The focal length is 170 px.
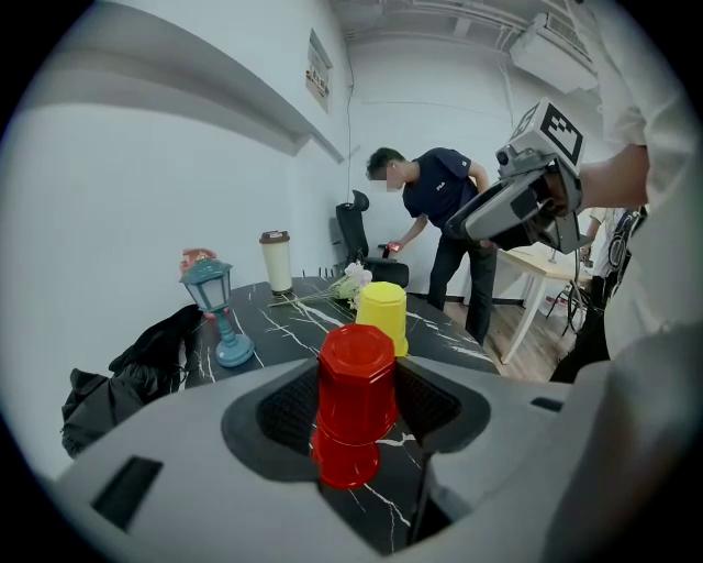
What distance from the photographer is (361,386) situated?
3.72 inches

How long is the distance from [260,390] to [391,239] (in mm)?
1722

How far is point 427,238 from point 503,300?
1.287 m

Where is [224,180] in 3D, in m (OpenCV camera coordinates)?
(-0.483, -0.364, 0.475)

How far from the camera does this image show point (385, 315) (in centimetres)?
15.4

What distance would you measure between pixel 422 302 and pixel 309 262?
34.47 inches

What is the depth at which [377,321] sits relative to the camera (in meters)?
0.157

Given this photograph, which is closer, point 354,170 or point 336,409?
point 336,409

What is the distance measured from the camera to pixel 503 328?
50.06 inches

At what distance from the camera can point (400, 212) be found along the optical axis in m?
1.544

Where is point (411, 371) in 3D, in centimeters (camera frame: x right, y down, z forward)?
(3.5, 5.6, 8.8)

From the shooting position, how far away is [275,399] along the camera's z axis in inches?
2.46

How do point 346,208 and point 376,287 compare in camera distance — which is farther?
point 346,208

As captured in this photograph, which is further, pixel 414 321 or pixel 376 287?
pixel 414 321

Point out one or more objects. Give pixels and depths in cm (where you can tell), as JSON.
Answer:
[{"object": "black bag", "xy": [122, 374]}, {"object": "tumbler", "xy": [275, 260], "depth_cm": 45.1}, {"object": "red cup", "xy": [356, 386], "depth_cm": 9.5}, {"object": "blue lantern", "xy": [215, 307], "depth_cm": 20.8}, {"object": "person", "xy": [439, 208]}]

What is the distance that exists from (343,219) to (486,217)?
4.075 feet

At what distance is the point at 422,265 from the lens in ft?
5.590

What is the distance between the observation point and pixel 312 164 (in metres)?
0.917
